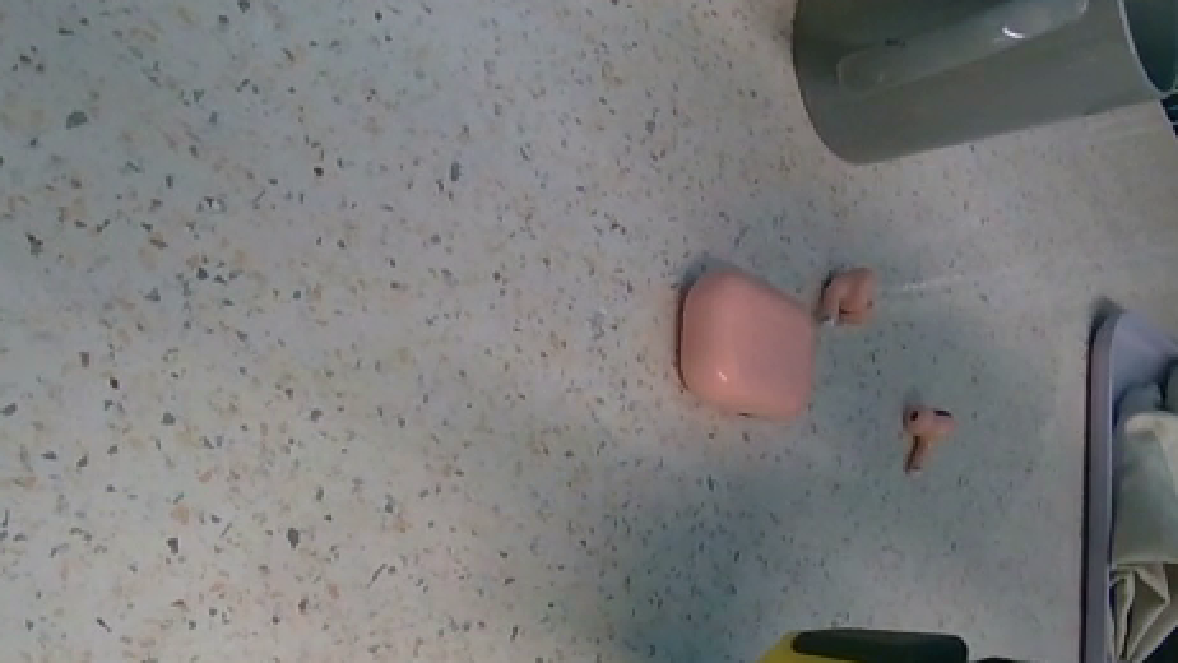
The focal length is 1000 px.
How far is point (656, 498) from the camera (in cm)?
31.7
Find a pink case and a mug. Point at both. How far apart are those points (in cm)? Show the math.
Pink case: at (745, 345), depth ~ 31.9 cm
Mug: at (998, 16), depth ~ 29.4 cm
Offset in the image plane ~ 12.0 cm
Depth offset = 31.9 - 29.4 = 2.5 cm
Total distance = sqrt(offset in the image plane**2 + depth offset**2) = sqrt(12.0**2 + 2.5**2) = 12.3 cm
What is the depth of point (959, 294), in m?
0.477
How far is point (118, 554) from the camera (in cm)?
20.0
